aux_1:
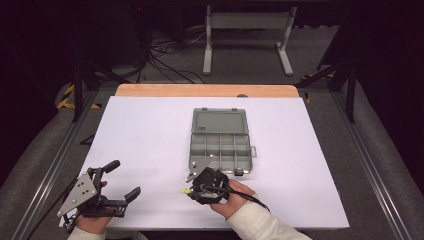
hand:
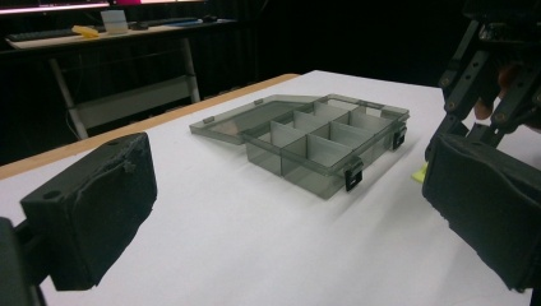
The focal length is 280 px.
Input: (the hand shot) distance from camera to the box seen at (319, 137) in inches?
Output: 12.7 inches
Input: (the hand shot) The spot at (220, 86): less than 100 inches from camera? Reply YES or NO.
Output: YES
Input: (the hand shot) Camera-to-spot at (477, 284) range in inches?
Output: 7.8 inches
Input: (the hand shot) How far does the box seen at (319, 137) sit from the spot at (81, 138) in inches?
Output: 64.1 inches
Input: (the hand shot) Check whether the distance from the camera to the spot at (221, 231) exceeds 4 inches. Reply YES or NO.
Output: YES
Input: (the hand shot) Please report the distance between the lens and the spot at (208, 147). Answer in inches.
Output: 15.9 inches
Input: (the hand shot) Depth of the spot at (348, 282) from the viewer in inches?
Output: 8.1 inches
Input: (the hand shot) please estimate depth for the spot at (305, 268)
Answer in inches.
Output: 8.6 inches
